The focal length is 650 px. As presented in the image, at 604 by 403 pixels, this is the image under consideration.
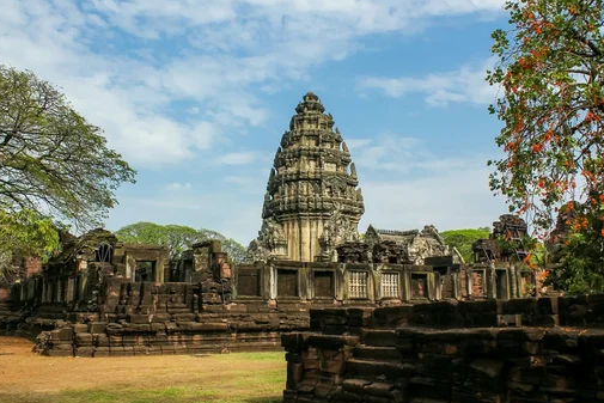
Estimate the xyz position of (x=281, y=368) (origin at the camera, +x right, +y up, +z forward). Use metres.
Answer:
(-0.42, -3.50, 13.49)

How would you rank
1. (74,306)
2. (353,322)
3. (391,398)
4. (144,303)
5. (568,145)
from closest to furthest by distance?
(391,398) → (353,322) → (568,145) → (144,303) → (74,306)

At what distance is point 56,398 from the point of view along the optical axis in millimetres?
9488

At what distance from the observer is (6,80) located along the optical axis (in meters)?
22.2

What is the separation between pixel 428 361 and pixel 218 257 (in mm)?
14431

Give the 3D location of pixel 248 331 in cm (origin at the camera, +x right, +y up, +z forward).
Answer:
(-161, -391, 1940)

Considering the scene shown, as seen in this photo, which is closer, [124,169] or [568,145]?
[568,145]

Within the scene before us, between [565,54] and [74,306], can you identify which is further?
[74,306]

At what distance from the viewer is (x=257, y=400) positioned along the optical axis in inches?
360

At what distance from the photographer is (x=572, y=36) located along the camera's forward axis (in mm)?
11254

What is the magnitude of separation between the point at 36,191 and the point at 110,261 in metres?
4.70

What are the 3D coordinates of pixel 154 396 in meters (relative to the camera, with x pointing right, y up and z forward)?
(-2.16, -2.86, 9.53)

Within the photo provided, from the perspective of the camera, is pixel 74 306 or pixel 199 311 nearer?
pixel 199 311

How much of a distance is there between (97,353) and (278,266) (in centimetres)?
693

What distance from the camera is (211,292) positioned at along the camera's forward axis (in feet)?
65.1

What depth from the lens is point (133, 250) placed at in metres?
23.9

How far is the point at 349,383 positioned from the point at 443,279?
19.3m

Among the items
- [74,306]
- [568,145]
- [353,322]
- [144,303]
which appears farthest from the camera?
[74,306]

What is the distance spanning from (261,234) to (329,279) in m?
35.1

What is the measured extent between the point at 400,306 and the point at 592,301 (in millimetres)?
2755

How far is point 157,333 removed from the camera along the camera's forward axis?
1781 centimetres

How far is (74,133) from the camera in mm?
24680

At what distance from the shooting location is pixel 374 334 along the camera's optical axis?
8.05 m
